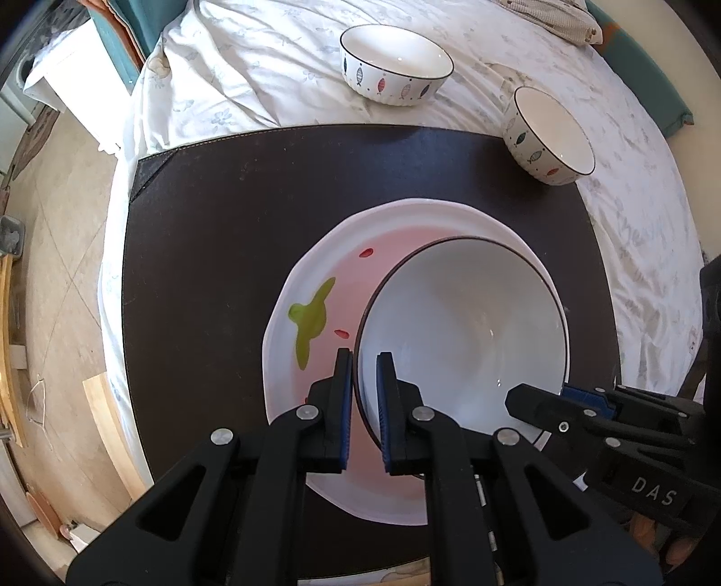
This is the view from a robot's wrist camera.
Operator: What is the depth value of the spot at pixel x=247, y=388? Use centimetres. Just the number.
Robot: 16.6
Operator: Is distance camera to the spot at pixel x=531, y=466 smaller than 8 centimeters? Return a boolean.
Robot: true
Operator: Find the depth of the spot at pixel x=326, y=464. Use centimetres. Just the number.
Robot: 6.4
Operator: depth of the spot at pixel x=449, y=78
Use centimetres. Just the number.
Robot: 25.8
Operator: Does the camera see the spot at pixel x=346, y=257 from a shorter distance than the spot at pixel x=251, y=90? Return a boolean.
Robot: true
